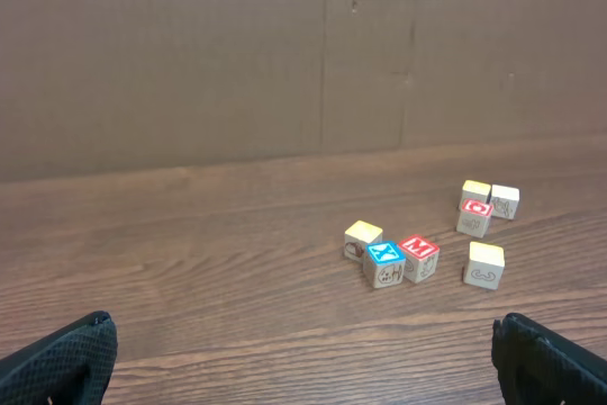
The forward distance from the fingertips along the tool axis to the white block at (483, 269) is 206 mm.
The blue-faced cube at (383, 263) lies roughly 253 mm from the fingertips.
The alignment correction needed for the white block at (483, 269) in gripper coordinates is 170 mm to the right and 131 mm down.
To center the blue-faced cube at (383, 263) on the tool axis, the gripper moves 76 mm to the right and 125 mm down.
